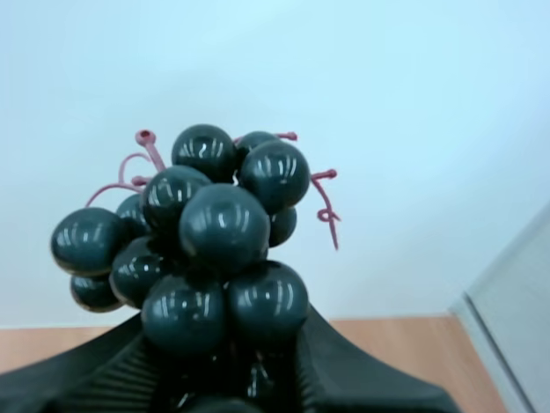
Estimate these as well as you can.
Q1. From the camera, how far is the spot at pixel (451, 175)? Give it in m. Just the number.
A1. 0.313

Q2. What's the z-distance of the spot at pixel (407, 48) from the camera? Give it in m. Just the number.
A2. 0.226

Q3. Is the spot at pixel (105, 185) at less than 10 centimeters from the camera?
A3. No.

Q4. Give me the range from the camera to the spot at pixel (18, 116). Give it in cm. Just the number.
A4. 23.4

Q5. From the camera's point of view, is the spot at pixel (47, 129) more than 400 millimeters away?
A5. No.

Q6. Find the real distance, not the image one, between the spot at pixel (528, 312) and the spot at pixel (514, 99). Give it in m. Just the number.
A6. 0.285

